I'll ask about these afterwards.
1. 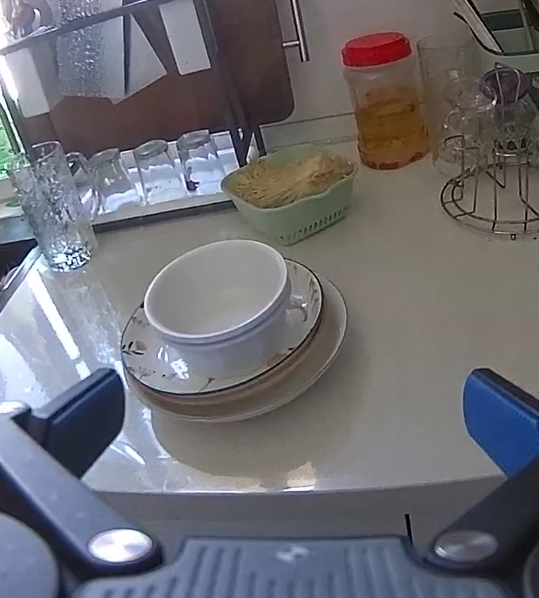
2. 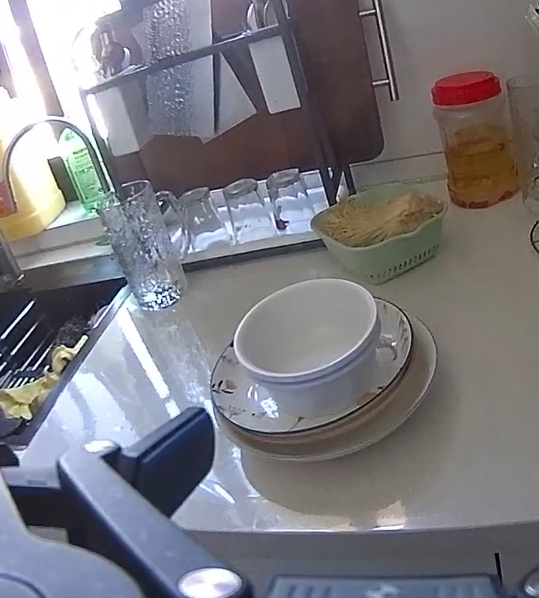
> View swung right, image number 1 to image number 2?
no
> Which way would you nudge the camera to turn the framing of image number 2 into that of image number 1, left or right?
right
